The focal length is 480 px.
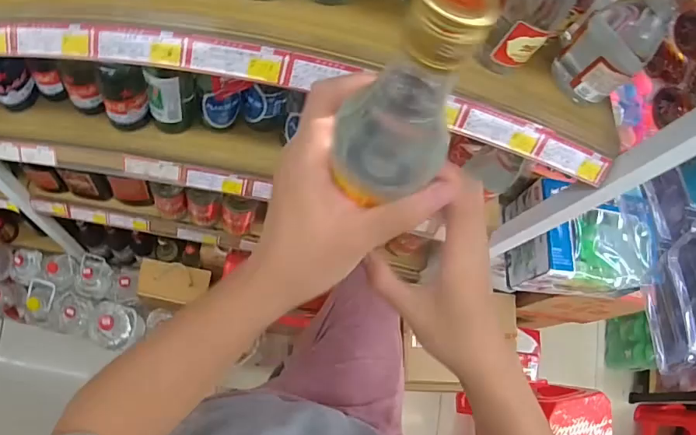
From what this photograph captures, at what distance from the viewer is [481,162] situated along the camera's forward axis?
677 mm

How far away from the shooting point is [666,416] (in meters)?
1.801

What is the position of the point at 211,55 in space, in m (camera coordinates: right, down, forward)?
(-0.122, -0.156, 0.424)

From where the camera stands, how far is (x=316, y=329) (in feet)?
2.899

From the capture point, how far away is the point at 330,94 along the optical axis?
0.269 metres

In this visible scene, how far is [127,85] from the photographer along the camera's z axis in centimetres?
57.5

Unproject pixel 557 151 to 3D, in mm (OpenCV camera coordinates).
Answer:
(233, -80, 498)

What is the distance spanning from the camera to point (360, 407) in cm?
67.0

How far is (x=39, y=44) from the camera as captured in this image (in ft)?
1.281

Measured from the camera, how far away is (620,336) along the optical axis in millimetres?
1865

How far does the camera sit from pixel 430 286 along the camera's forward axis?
13.60 inches
